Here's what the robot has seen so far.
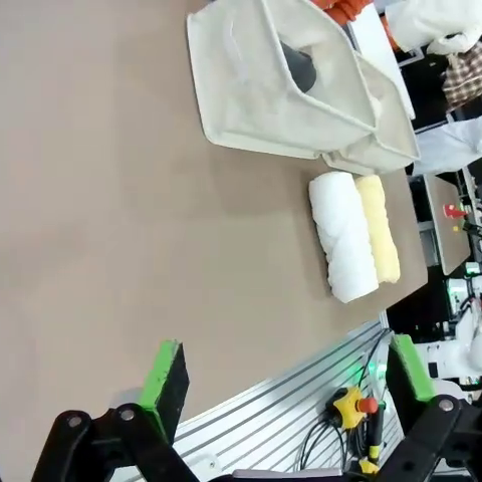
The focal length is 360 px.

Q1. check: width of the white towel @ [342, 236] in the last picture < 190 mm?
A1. yes

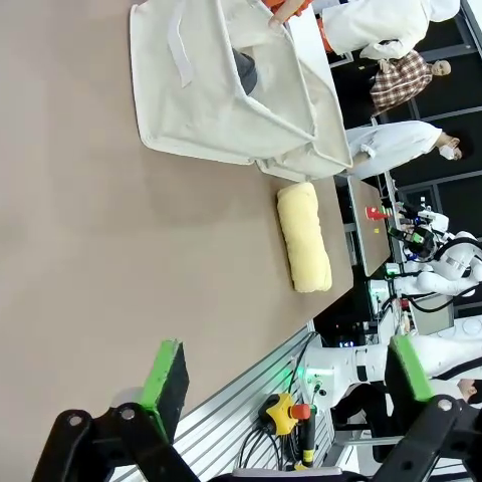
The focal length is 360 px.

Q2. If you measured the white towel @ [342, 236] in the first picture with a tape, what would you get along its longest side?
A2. 204 mm

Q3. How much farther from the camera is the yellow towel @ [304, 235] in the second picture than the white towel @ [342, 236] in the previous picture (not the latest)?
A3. 117 mm

